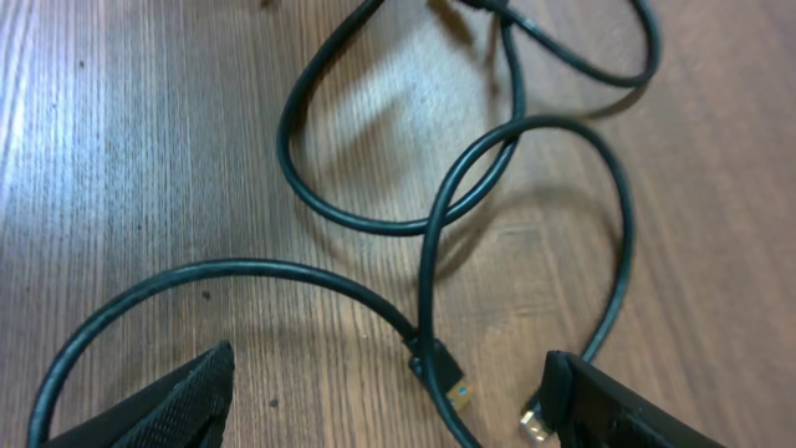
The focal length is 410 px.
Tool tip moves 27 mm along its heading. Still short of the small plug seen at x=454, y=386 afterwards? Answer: yep
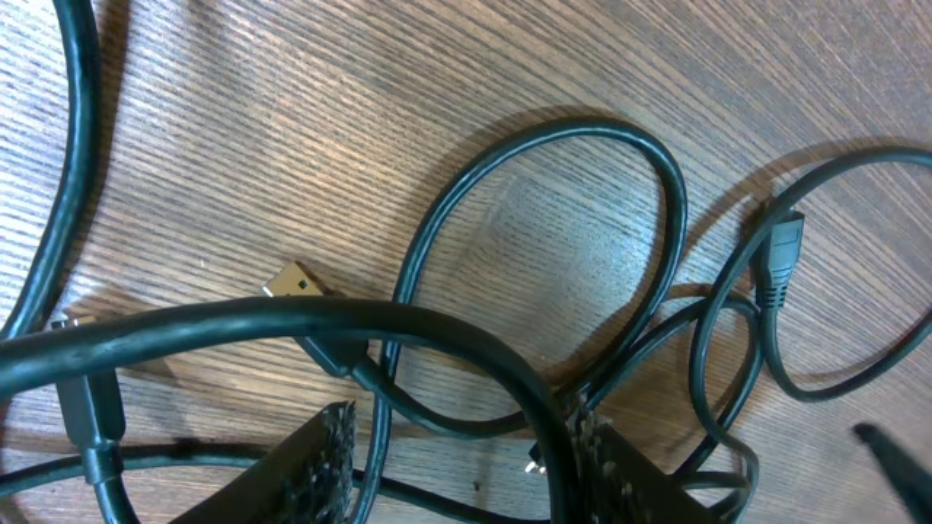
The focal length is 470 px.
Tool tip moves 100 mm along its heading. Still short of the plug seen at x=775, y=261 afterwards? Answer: nope
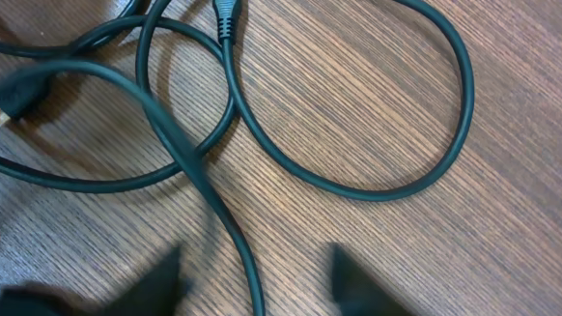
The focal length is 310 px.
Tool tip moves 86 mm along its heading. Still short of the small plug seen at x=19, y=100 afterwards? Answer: nope
